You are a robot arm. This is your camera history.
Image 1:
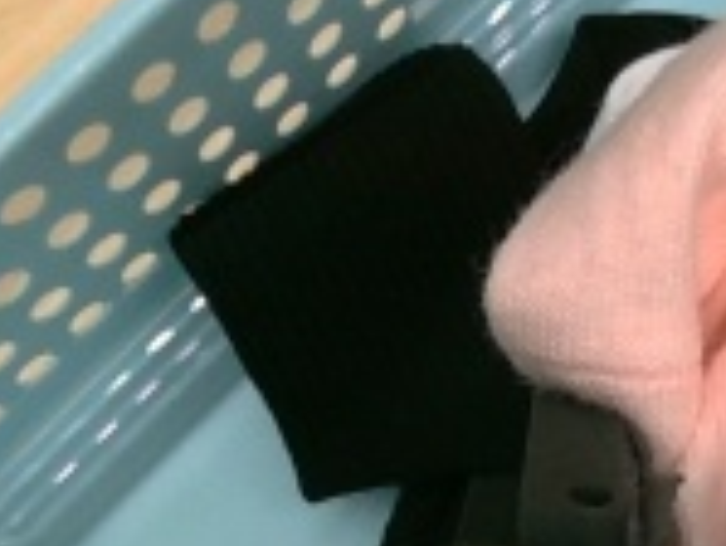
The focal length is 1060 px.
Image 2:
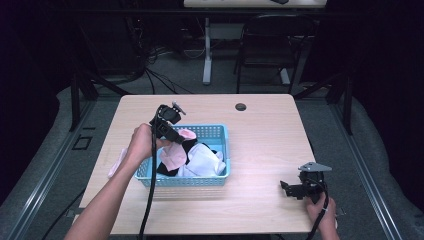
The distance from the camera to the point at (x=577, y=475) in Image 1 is 83 mm.
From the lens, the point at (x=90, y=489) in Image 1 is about 255 mm away.
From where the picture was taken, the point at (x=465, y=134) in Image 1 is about 219 mm away.
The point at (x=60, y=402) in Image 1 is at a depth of 255 mm.
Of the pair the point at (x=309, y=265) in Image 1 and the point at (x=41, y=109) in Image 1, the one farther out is the point at (x=309, y=265) in Image 1.
